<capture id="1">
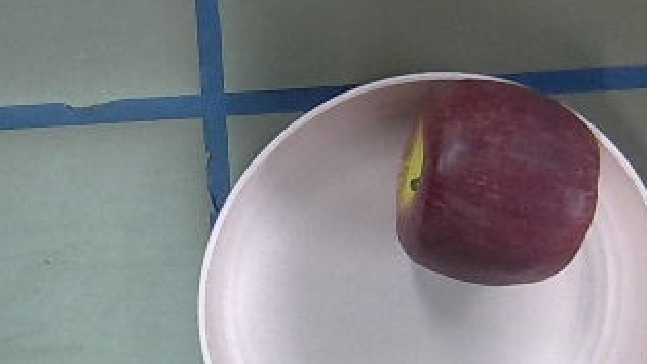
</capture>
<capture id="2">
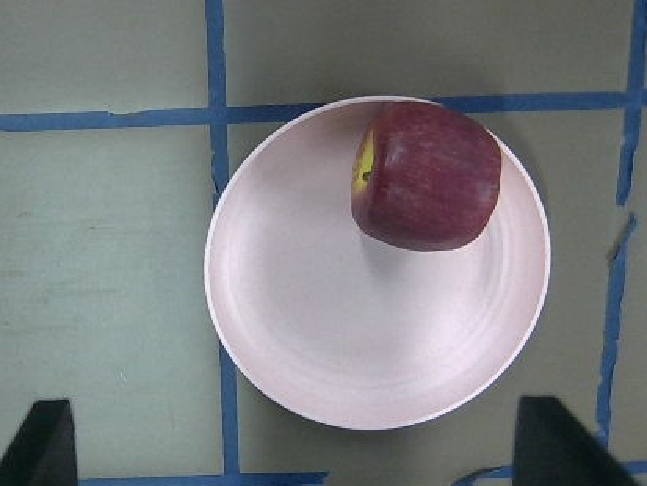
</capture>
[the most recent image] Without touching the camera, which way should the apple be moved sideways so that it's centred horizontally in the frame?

Left

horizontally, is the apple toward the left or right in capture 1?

Right

